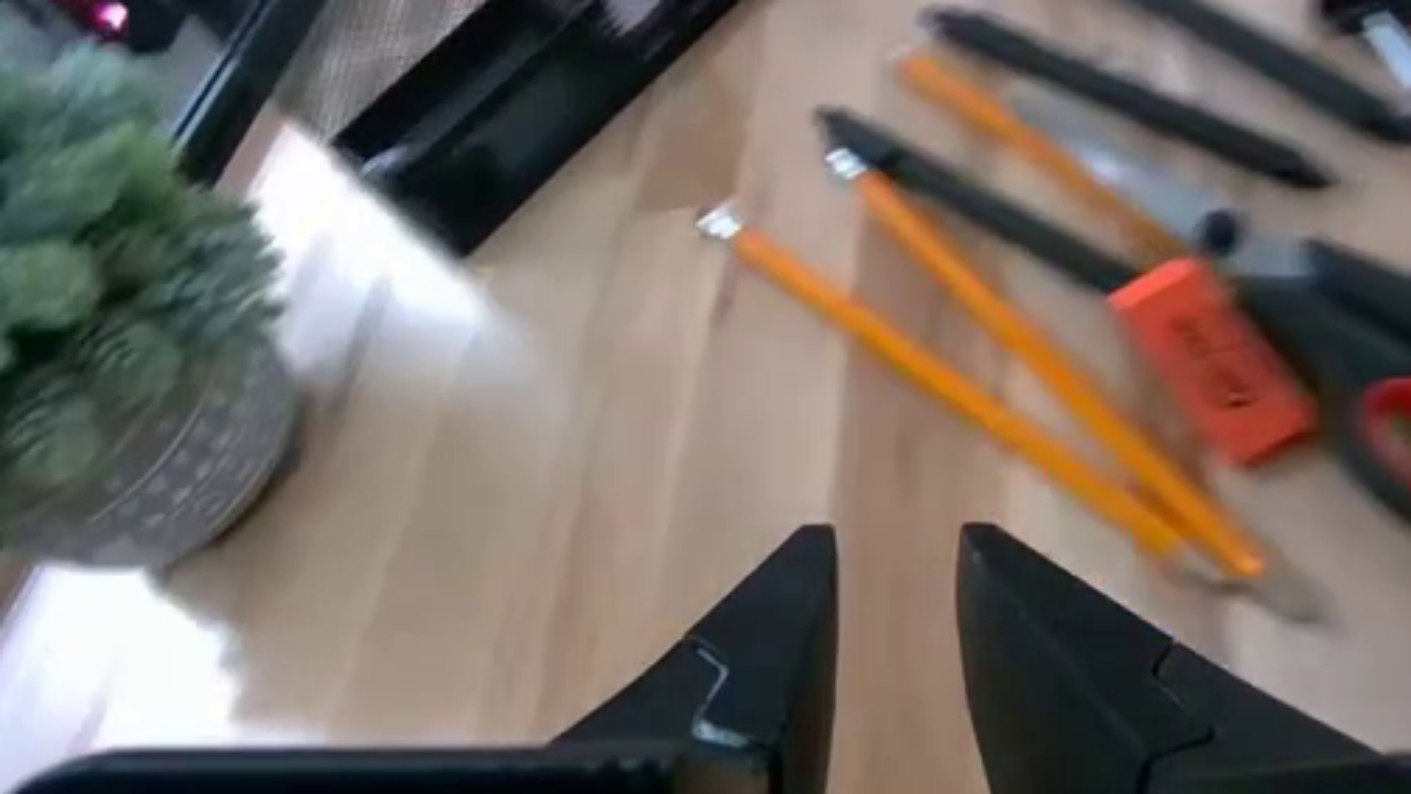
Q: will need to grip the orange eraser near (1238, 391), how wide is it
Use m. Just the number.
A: 0.023
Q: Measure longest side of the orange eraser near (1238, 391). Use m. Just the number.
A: 0.049
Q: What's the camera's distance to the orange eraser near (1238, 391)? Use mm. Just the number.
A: 197
